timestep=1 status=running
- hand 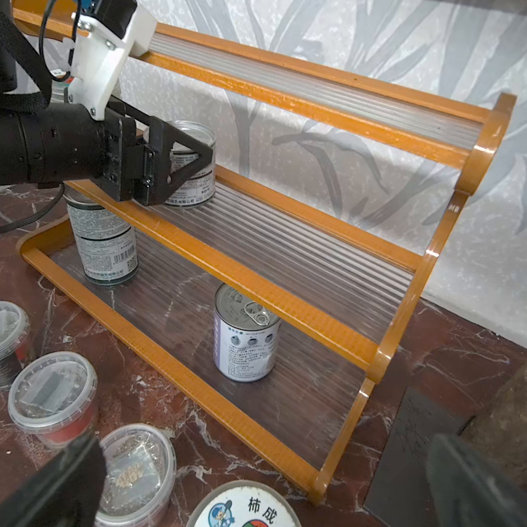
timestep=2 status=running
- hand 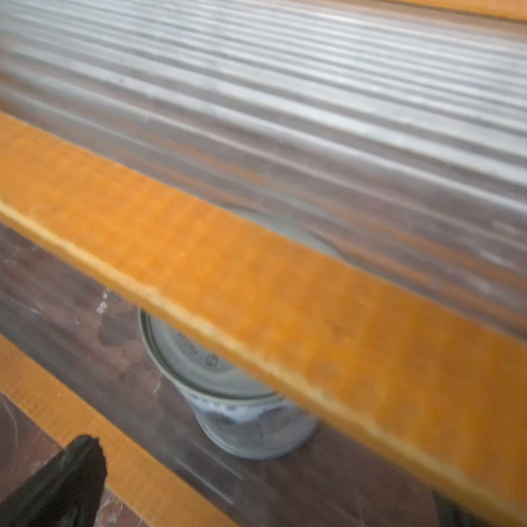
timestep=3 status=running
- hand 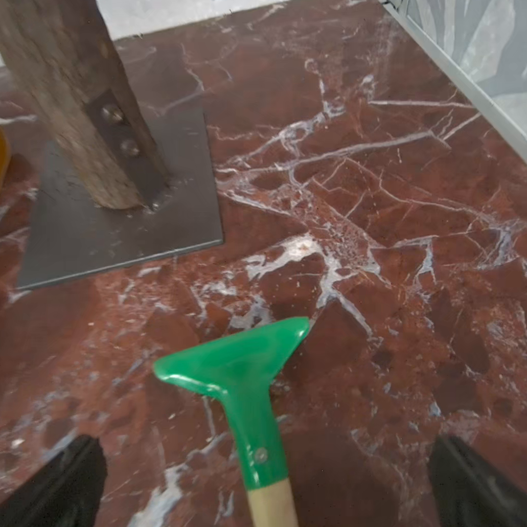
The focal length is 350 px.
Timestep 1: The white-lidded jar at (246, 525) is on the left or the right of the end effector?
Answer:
Left
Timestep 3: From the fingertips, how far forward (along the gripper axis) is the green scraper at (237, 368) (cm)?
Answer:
5.3 centimetres
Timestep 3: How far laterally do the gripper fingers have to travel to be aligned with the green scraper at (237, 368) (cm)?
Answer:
Left 1.4 centimetres
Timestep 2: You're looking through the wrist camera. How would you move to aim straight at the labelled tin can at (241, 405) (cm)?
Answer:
Left 0.8 centimetres; up 0.3 centimetres
